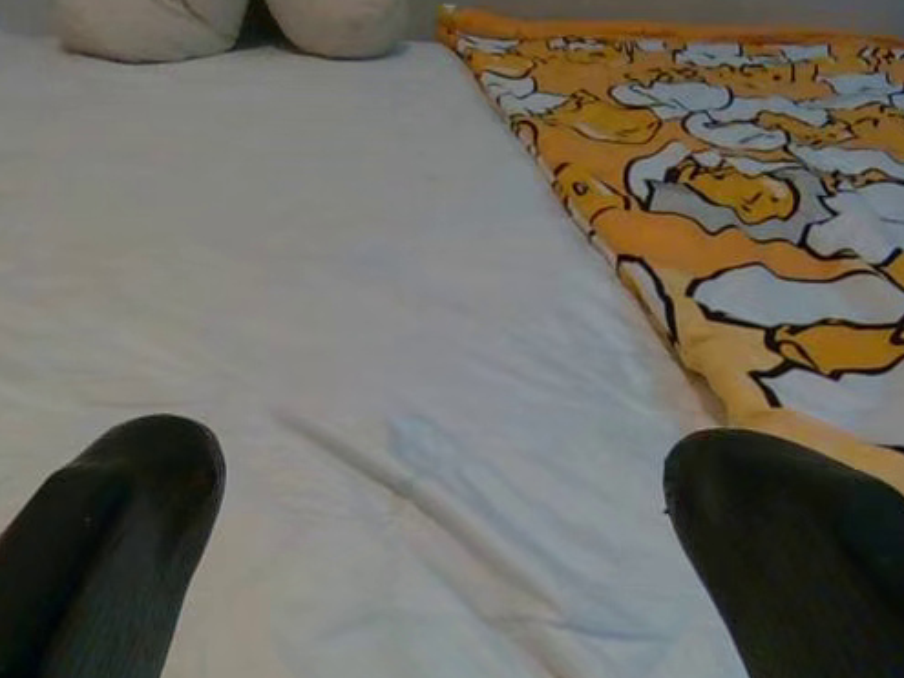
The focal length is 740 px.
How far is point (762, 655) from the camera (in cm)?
8.0
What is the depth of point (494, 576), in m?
0.303
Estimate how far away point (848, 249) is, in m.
0.522
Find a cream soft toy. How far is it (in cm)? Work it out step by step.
Position in the image: (161, 2)
Edges: (57, 2), (404, 2)
Span in the image = 404 − 57 = 347 px
True span ≈ 43.1 cm
Distance = focal length × true span / span in the image = 740 × 43.1 / 347 = 91.9 cm
